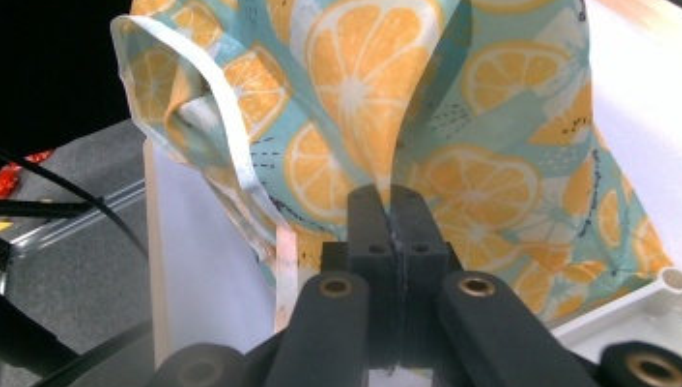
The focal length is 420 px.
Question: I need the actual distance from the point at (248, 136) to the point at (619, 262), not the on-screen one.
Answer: about 220mm

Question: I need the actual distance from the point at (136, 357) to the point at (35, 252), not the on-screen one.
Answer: about 1162mm

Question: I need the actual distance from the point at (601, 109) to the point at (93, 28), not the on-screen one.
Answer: about 1238mm

